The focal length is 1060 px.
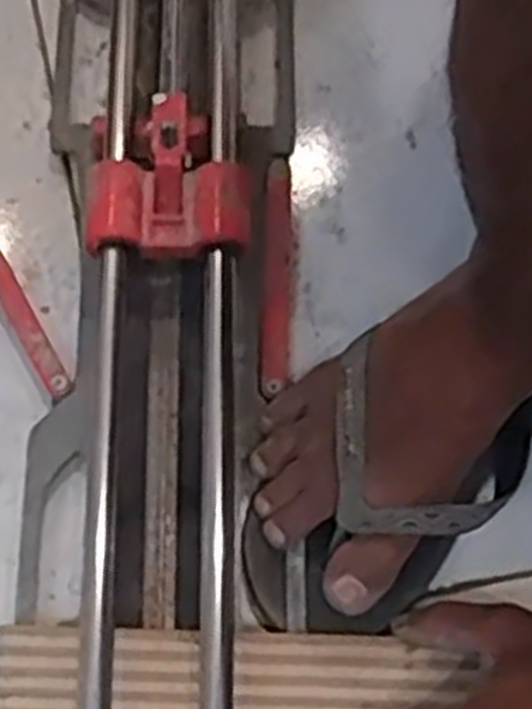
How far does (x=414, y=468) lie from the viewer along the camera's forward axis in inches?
21.44

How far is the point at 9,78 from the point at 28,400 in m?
0.227

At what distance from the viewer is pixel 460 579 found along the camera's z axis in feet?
1.889

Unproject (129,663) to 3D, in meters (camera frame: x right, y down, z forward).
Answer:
(-0.067, 0.152, 0.507)

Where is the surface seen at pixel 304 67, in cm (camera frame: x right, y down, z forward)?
(2.3, -18.4, 70.0)

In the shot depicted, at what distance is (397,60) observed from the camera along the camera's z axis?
0.704m

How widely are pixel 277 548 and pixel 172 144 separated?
21.9cm

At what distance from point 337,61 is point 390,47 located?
0.035 meters

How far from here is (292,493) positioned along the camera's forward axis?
548 millimetres

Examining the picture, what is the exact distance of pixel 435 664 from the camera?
523 mm

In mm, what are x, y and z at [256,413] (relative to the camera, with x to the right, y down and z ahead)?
(-6, 33, 581)

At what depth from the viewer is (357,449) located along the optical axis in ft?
1.804

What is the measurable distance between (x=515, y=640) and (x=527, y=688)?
0.030 meters

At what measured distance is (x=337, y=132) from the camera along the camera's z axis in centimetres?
68.4

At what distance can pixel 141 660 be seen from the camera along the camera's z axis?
50.8cm

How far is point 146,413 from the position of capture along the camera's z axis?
0.583 meters
